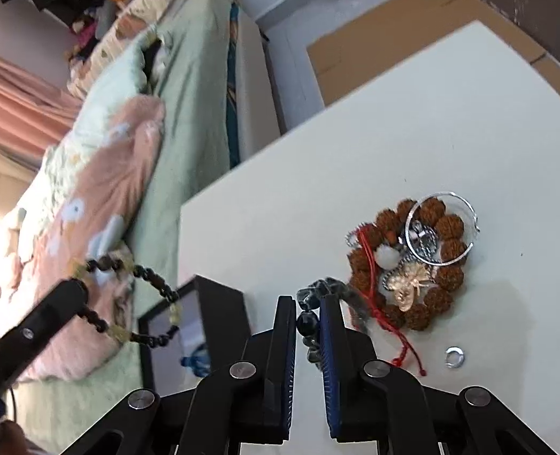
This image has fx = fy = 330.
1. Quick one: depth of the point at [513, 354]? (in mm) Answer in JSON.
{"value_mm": 150}
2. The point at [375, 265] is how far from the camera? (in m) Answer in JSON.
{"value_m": 0.22}
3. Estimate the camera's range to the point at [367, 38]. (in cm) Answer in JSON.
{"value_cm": 103}
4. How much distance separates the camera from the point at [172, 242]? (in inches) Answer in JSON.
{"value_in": 18}
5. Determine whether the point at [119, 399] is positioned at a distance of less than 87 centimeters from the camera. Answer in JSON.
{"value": true}
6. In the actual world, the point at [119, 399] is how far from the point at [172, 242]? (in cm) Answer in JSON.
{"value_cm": 25}
